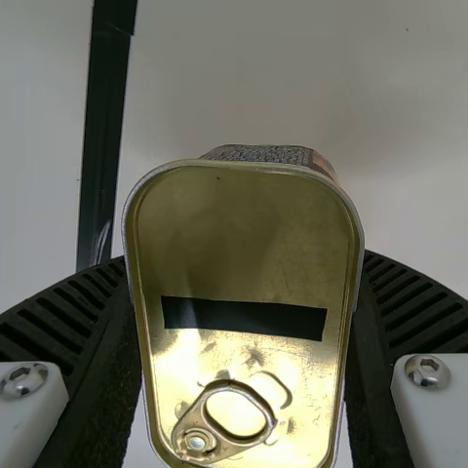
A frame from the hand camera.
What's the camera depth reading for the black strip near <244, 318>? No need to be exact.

95 mm

